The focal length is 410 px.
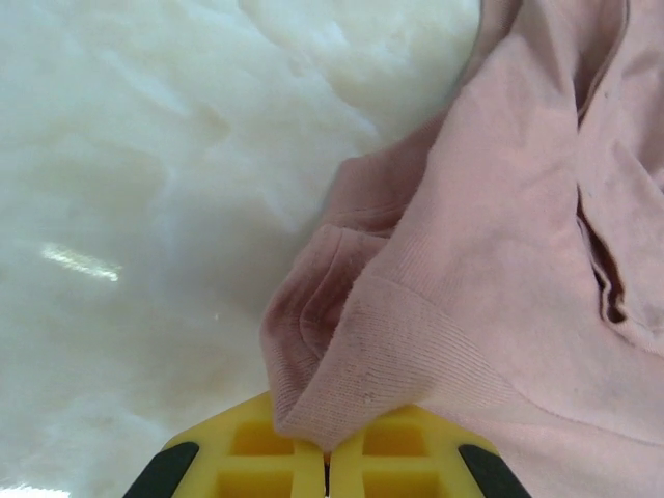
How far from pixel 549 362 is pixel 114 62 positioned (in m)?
0.19

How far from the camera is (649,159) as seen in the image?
200 millimetres

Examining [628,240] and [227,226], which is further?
[628,240]

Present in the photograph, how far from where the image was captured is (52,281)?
0.12 metres

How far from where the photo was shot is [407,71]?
159 millimetres

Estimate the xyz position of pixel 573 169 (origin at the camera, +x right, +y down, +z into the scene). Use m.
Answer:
(0.109, -0.036, 0.178)

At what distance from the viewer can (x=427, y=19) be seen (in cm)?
16.4

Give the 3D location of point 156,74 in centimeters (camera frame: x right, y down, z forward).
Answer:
(-5.4, -5.7, 12.8)

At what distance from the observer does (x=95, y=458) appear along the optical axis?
116 millimetres

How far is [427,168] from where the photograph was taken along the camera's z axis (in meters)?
0.13

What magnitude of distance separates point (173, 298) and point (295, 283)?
3.8cm

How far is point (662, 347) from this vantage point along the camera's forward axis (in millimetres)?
189

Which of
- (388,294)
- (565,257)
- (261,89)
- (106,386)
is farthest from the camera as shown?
(565,257)

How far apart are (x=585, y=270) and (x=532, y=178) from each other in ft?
0.17

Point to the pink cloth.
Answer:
(467, 270)

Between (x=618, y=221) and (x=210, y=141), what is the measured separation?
0.19 metres

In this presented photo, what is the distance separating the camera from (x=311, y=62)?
146mm

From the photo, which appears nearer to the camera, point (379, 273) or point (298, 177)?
point (379, 273)
